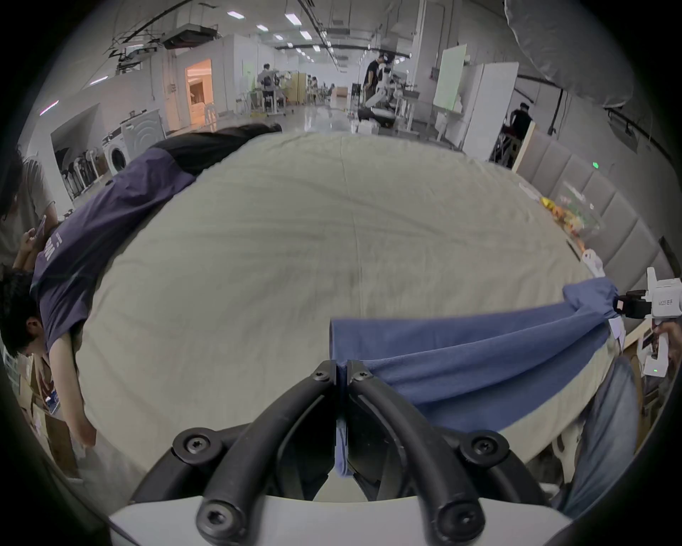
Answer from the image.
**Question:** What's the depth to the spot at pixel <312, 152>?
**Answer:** 55.7 centimeters.

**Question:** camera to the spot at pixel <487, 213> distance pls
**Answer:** 42.1 centimeters.

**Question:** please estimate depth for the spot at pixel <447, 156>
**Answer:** 72.5 centimeters.

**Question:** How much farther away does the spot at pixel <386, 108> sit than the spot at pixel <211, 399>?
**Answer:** 284.4 centimeters.

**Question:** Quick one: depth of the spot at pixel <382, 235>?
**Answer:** 31.4 centimeters.

